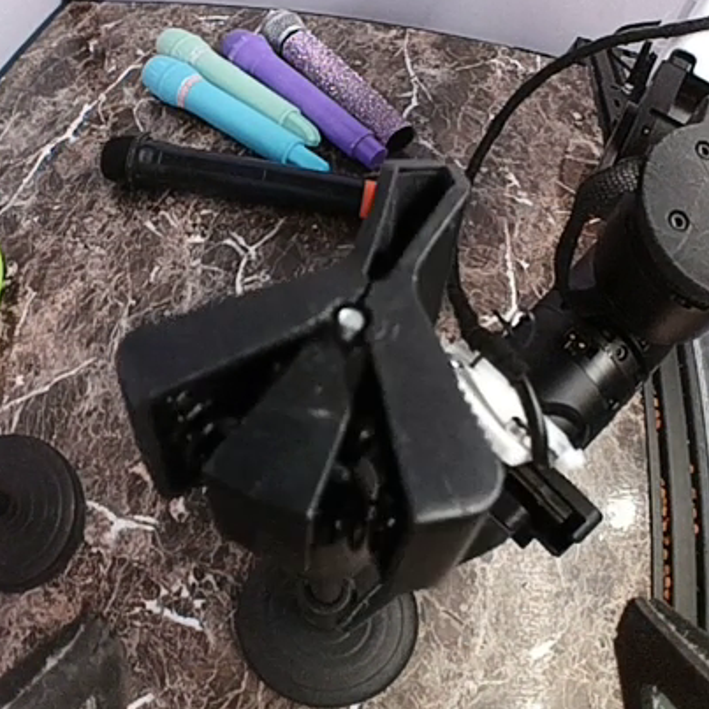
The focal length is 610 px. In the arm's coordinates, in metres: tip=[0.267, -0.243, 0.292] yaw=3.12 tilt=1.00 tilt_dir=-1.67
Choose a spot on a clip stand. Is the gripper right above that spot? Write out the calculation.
Clip stand: at (13, 502)
Going straight down, the gripper lands at: (322, 667)
Gap right in the picture ≈ -0.203 m
Gap up in the picture ≈ 0.086 m
Picture right, in the arm's axes = (cos(yaw), sin(yaw)) = (cos(3.12), sin(3.12)) = (-1.000, 0.022)
Picture up, in the arm's axes = (-sin(yaw), cos(yaw)) = (-0.022, -1.000)
Move = gap right × picture right + gap up × picture up = -0.203 × (-1.000, 0.022) + 0.086 × (-0.022, -1.000) = (0.201, -0.090) m
Target = tip + move = (0.267, -0.243) + (0.201, -0.090) = (0.468, -0.333) m
Distance to move = √(0.201² + (-0.090)²) = 0.220 m
Lined up (within 0.02 m)? 0.220 ≥ 0.02, so no
